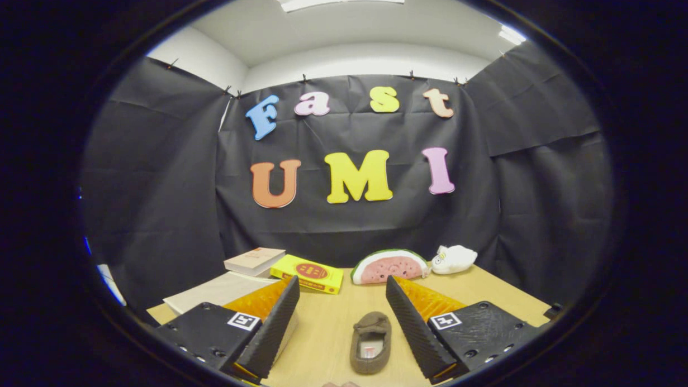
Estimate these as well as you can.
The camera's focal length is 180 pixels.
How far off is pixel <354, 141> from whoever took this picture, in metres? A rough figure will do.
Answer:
1.03 m
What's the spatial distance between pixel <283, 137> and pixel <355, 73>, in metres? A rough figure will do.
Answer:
0.84 m
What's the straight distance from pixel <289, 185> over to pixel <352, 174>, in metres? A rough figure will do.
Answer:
0.38 m
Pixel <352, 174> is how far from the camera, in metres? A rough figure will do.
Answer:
1.01 m
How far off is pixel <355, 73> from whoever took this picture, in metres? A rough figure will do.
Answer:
1.13 m
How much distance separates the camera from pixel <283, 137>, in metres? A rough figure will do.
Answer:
1.10 m
